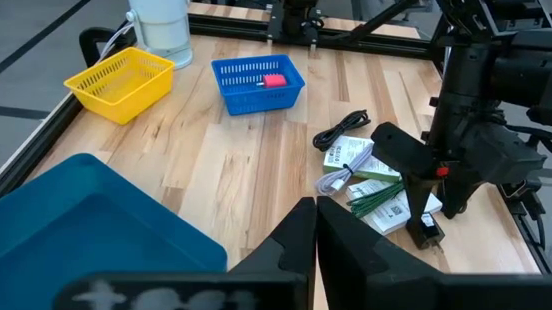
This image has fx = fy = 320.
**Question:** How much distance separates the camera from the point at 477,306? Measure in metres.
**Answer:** 0.035 m

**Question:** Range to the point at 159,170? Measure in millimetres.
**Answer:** 497 mm

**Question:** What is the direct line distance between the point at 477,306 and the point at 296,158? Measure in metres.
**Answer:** 0.500 m

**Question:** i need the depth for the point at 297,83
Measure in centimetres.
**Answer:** 59.9 cm

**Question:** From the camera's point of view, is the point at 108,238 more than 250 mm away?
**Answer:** Yes

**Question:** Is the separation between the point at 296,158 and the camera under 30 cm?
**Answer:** No

